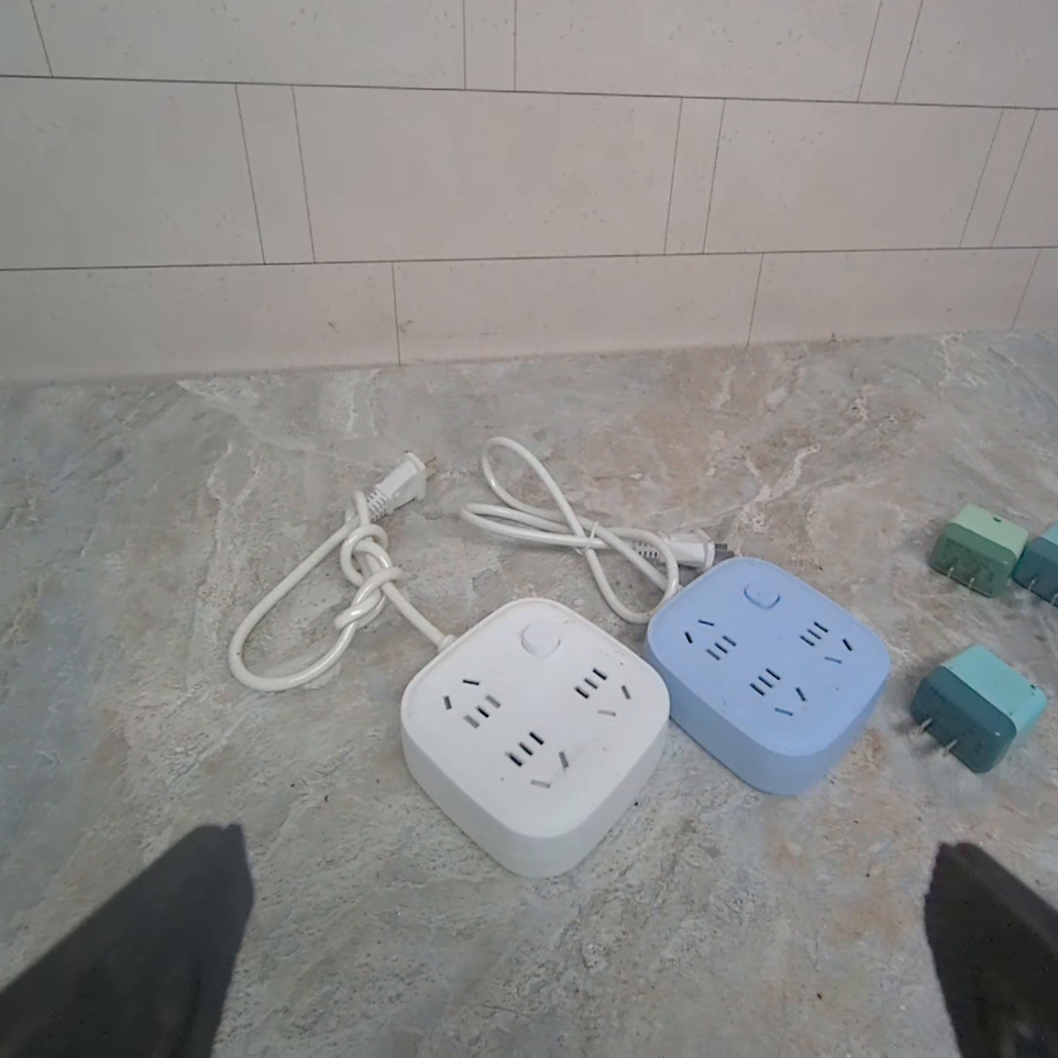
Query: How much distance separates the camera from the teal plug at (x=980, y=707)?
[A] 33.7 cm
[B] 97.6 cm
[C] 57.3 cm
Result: A
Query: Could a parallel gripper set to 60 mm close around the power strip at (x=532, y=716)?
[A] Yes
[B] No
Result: B
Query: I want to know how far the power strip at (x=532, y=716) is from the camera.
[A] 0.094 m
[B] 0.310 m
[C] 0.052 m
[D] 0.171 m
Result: B
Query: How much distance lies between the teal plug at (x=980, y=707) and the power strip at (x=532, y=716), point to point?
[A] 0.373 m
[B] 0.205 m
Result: B
